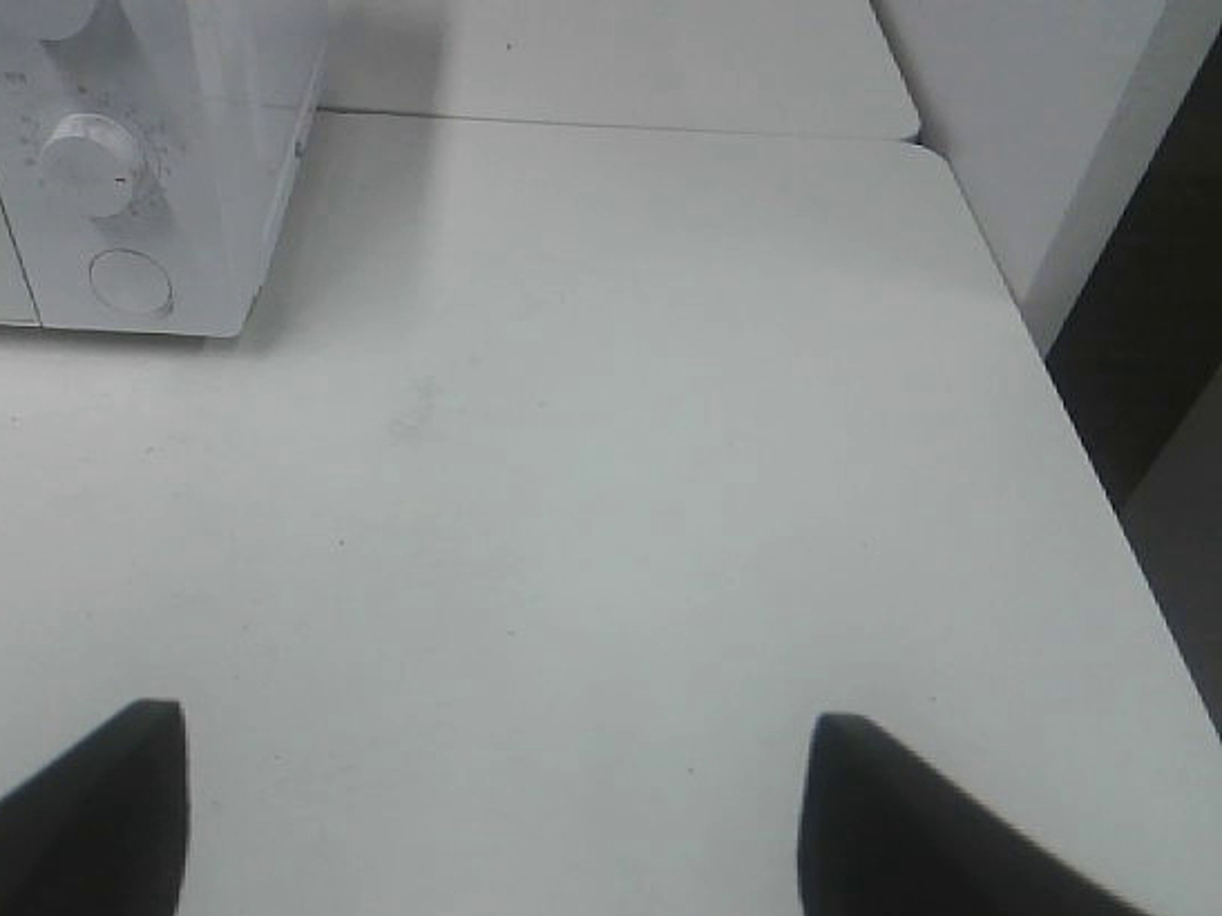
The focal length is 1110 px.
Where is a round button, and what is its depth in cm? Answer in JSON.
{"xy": [92, 157], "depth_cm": 44.0}
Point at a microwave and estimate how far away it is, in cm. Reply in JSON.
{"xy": [12, 161], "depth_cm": 46.1}
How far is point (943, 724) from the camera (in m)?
0.413
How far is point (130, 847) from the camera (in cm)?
9.6
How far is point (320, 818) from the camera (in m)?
0.378
